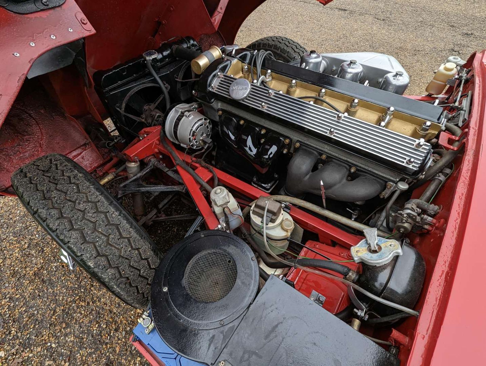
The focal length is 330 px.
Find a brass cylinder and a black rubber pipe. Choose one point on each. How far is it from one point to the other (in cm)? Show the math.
Brass cylinder: pixel (205, 59), depth ≈ 114.1 cm
Black rubber pipe: pixel (443, 159), depth ≈ 84.1 cm
Offset across the image ≈ 74.4 cm
Depth offset = 114.1 − 84.1 = 30.0 cm
Total distance = √(offset across the image² + depth offset²) = √(74.4² + 30.0²) = 80.2 cm
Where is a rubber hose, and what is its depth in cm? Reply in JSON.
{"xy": [320, 212], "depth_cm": 90.5}
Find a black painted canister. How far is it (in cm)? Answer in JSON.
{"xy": [395, 281], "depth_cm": 68.7}
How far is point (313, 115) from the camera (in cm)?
94.1
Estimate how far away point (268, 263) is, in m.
0.931
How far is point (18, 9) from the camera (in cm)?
83.1
